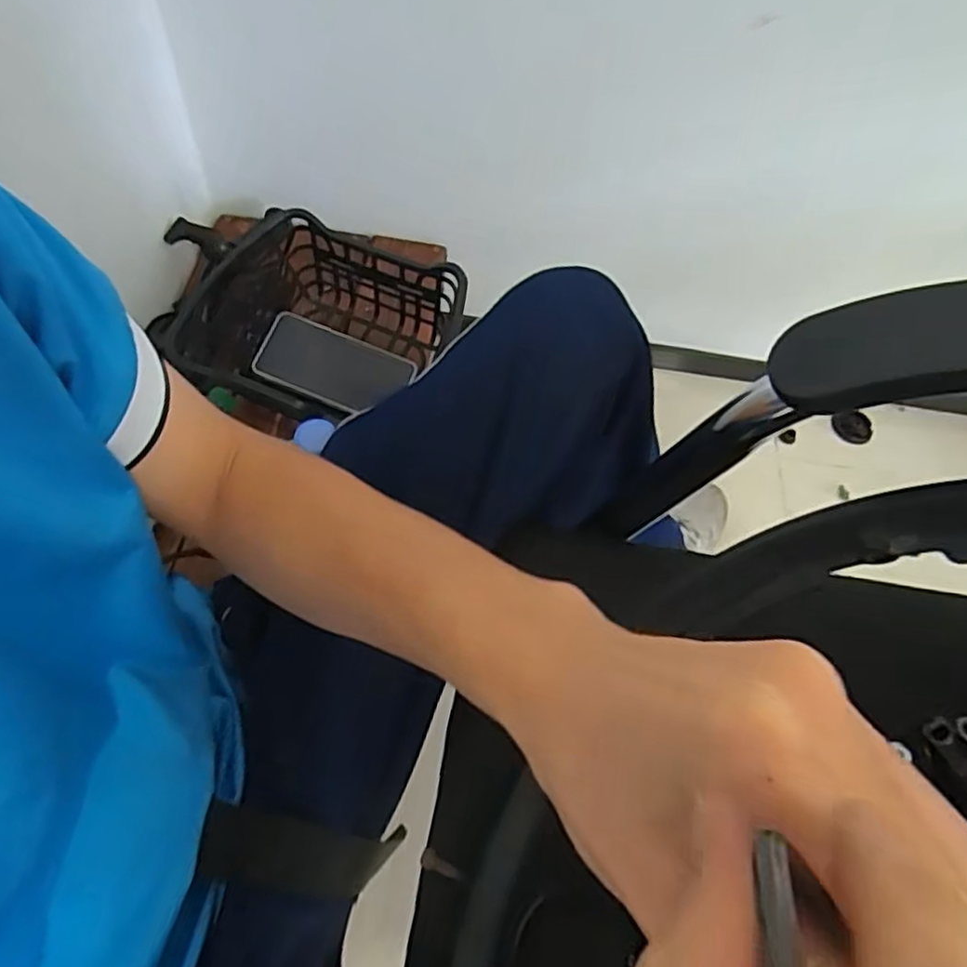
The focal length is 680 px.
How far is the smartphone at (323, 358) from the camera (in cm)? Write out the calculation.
Edges: (267, 331), (405, 387)
Real size across the view ≈ 16.4 cm
Size in the image = √((405 - 267)² + (387 - 331)²) = 149 px
Depth = focal length · real size / size in the image = 680 · 16.4 / 149 = 74.8 cm
